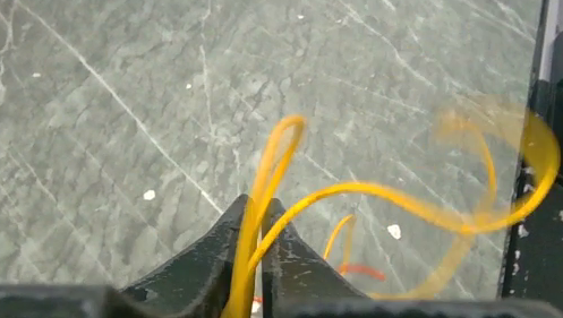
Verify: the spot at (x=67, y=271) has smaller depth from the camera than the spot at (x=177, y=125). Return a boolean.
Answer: true
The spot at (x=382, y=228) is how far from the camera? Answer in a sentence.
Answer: The spot at (x=382, y=228) sits 32.2 cm from the camera.
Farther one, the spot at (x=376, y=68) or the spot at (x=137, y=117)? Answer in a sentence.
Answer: Between the spot at (x=376, y=68) and the spot at (x=137, y=117), the one lying at greater depth is the spot at (x=376, y=68).
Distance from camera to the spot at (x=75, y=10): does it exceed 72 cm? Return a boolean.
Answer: false
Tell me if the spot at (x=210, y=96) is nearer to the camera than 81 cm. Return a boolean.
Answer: true
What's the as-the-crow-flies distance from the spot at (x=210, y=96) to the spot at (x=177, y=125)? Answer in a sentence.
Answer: The 3D distance between the spot at (x=210, y=96) and the spot at (x=177, y=125) comes to 3.6 cm.
